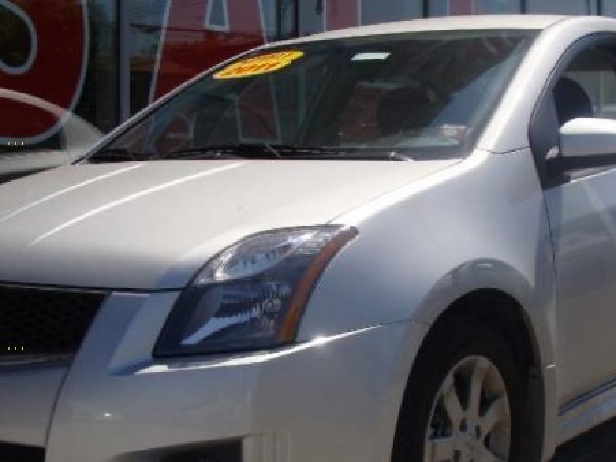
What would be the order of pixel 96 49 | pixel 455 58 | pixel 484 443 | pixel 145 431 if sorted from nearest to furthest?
pixel 145 431 < pixel 484 443 < pixel 455 58 < pixel 96 49

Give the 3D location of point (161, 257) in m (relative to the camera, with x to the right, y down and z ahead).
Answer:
(-0.38, 0.07, 3.13)

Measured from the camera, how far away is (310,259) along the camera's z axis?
3.17 meters

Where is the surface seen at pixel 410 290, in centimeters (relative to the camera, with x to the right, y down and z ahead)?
(28, 16, 331)

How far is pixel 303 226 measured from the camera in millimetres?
3256

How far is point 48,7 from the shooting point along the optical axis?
746 centimetres

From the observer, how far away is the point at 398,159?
3859 millimetres

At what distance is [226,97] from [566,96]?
1327 millimetres

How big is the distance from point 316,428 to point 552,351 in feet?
3.80

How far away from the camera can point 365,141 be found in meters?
4.13

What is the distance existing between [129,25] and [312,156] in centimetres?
422

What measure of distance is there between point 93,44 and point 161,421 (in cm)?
511

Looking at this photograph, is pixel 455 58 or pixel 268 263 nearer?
pixel 268 263

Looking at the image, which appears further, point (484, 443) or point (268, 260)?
point (484, 443)

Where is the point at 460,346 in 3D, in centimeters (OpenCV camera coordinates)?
(45, 34, 353)

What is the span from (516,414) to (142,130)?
76.4 inches

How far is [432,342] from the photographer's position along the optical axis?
11.3 feet

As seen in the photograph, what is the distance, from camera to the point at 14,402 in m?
3.08

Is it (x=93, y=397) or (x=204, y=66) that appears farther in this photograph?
(x=204, y=66)

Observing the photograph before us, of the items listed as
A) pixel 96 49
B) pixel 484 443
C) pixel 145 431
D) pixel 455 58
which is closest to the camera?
pixel 145 431

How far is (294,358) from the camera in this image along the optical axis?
9.98ft

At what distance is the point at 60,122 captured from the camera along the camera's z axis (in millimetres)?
7458

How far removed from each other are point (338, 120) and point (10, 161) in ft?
10.8
